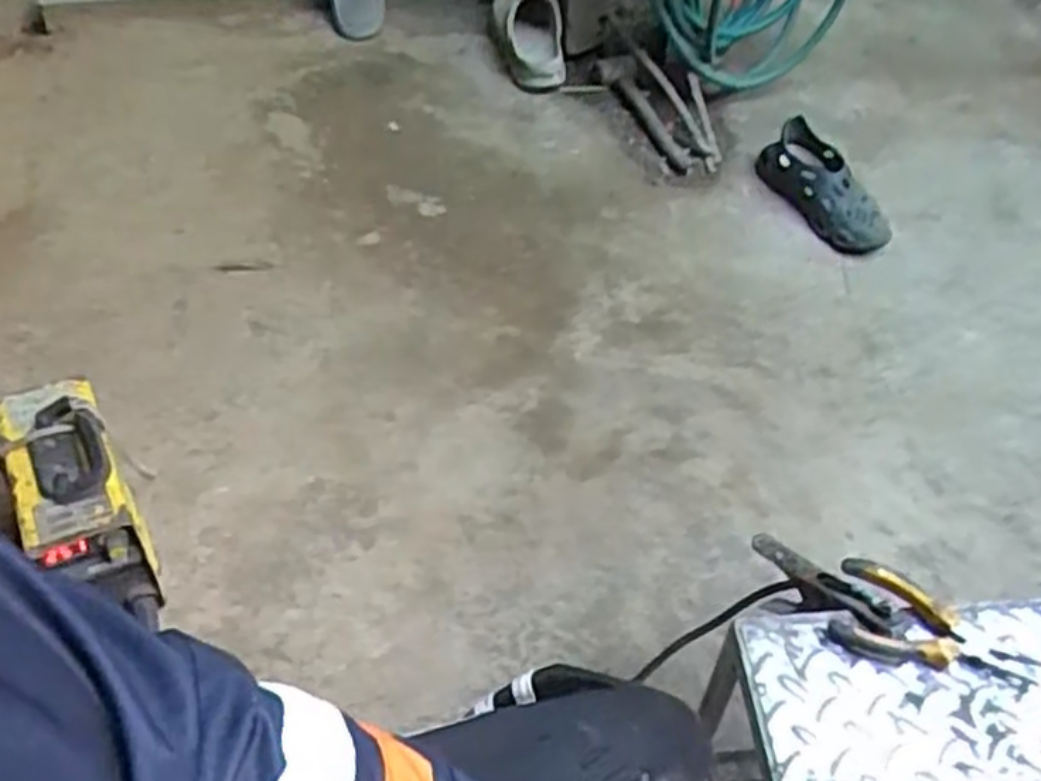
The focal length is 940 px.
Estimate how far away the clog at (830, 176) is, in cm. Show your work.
Edges: (775, 141), (883, 247)
Actual size ≈ 24.8 cm
Apparent size = √((883 − 775)² + (247 − 141)²) = 151 px
Depth = focal length × actual size / apparent size = 940 × 24.8 / 151 = 154.4 cm
